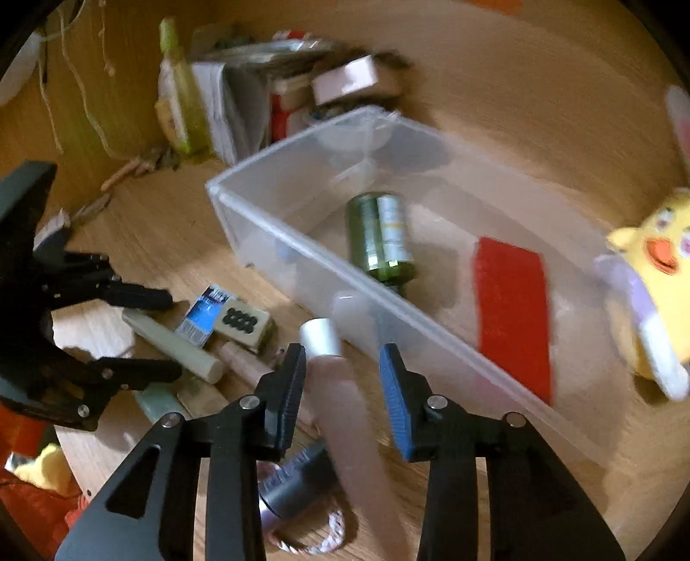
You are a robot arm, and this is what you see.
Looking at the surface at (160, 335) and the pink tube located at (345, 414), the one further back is the surface at (160, 335).
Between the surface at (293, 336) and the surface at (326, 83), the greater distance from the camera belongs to the surface at (326, 83).
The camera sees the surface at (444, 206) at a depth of 22 cm.
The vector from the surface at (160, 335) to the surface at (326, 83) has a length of 28 cm.
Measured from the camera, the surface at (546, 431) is 7 cm away.
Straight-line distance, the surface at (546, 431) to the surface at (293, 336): 15 cm.
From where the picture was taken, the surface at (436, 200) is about 23 cm away.
